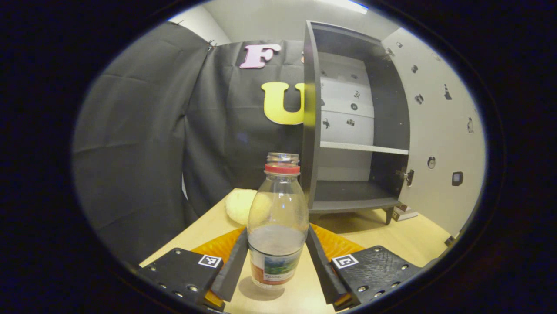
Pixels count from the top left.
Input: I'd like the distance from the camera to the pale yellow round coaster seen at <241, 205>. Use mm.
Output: Around 485 millimeters.
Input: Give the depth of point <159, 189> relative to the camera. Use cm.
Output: About 59.7 centimeters.
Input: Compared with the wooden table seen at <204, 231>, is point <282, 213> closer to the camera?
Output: yes
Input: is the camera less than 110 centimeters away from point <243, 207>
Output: yes
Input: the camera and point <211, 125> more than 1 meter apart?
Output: no
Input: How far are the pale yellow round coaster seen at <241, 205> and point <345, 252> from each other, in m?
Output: Approximately 0.462 meters.
